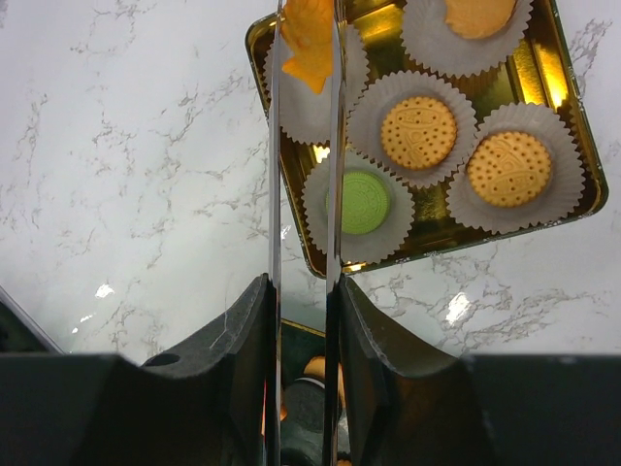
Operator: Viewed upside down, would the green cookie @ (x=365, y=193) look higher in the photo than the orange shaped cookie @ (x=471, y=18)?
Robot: Yes.
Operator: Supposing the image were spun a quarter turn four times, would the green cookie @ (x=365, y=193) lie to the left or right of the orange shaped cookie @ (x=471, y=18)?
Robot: Left.
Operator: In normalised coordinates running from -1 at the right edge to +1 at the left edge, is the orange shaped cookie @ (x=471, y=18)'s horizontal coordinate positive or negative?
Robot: Negative.
